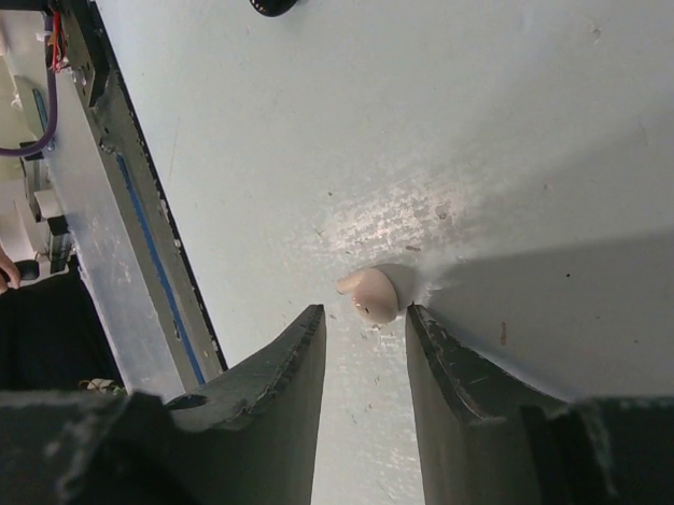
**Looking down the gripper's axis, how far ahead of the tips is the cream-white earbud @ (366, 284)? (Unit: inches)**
0.5

